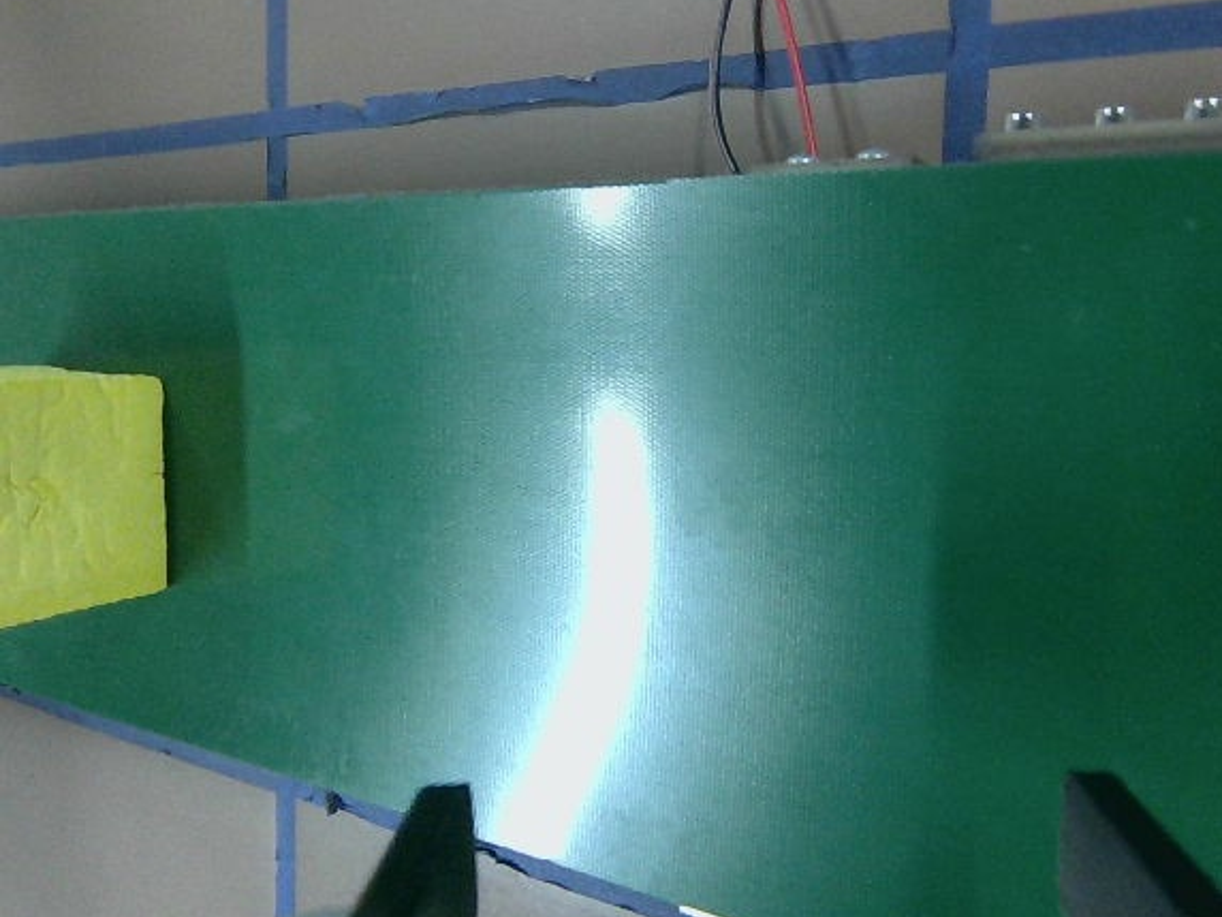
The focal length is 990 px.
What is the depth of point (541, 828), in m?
0.222
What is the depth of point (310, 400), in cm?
24.7
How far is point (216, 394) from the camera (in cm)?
26.3
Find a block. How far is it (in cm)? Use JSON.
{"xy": [75, 492], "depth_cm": 25.6}
